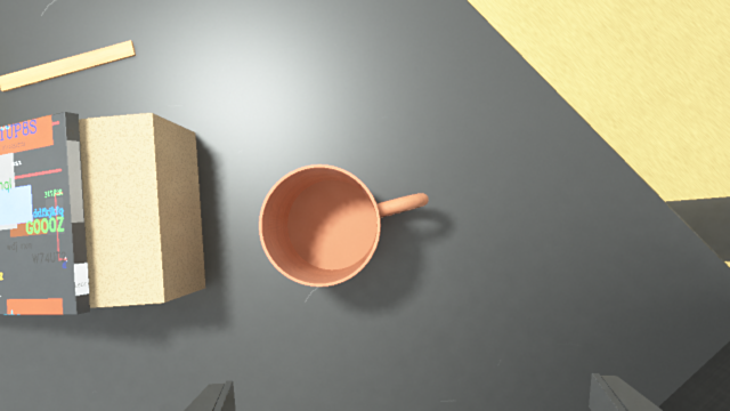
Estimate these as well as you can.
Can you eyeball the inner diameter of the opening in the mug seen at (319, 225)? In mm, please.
Approx. 83 mm
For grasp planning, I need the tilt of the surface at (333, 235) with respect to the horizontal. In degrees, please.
Approx. 0°
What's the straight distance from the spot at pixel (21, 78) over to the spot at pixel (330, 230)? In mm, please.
Approx. 308 mm
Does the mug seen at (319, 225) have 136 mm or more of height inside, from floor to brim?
No
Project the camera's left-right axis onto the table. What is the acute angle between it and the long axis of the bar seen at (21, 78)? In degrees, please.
Approx. 14°
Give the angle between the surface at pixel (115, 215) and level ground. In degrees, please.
Approx. 0°
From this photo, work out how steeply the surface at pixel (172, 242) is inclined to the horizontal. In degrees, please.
Approx. 90°
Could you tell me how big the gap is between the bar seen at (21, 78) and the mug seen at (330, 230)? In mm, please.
Approx. 190 mm
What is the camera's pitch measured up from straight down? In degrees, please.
Approx. 3°
